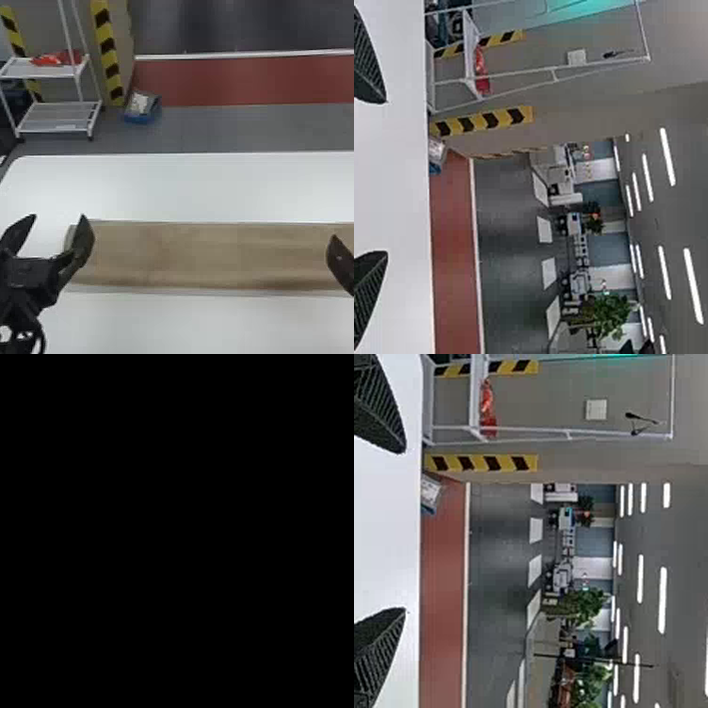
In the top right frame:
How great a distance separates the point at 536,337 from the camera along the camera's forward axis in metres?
5.188

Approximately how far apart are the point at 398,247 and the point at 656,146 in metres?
7.478

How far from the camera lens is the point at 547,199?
28.937 feet

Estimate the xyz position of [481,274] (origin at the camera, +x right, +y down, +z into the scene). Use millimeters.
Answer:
(-518, 1018, 3296)

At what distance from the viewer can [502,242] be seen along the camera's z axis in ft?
13.557

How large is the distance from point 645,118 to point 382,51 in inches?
91.55

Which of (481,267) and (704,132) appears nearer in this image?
(481,267)

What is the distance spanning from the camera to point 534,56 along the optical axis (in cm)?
233.7

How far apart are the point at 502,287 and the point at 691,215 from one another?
350.6cm

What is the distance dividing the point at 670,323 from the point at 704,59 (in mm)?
7911

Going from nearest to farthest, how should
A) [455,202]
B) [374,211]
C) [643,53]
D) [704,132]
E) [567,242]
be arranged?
[374,211], [643,53], [455,202], [704,132], [567,242]

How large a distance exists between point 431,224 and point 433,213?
0.095 metres

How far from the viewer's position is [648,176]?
8.399 metres

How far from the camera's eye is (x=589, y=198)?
13.576 metres

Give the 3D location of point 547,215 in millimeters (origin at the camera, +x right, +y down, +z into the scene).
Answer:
(418, 1010, 8334)

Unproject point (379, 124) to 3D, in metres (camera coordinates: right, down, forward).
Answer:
(-0.243, -0.084, 0.496)

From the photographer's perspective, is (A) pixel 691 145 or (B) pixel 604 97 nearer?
(B) pixel 604 97

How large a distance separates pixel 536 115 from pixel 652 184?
667.1 cm

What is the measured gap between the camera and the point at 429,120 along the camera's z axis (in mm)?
2390

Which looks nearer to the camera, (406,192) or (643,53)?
(406,192)

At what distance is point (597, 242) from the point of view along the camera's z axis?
13434mm

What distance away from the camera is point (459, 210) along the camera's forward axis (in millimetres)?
2974

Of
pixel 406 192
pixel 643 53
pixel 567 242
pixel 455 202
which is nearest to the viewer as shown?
pixel 406 192
